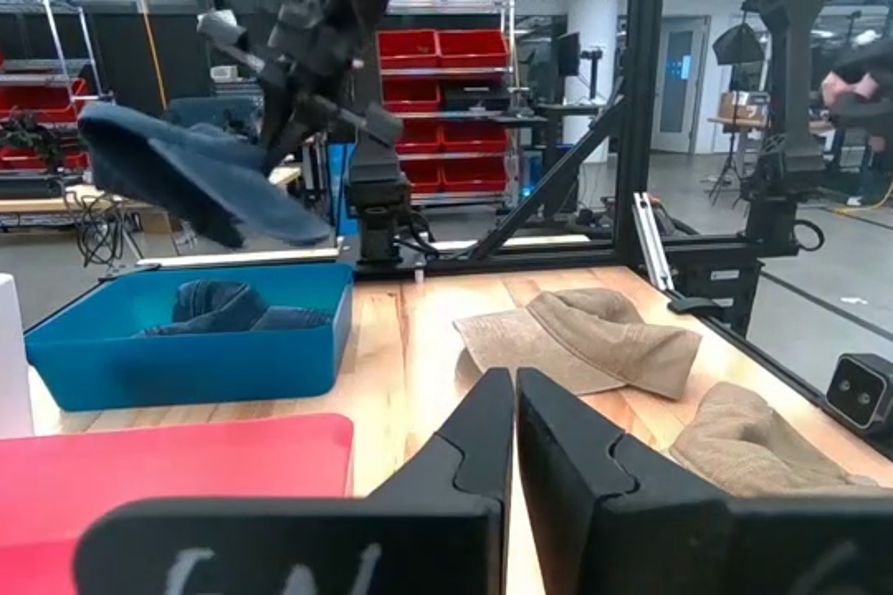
[request] How much more must the gripper move forward for its fingers to be level with the bin at (191, 354), in mm? Leave out the unit.
[reply] 310
[request] If I wanted my jaws lined up with the bin at (191, 354), how far would I slide sideways, in mm? Leave out the unit. Count left as positive.
[reply] 244
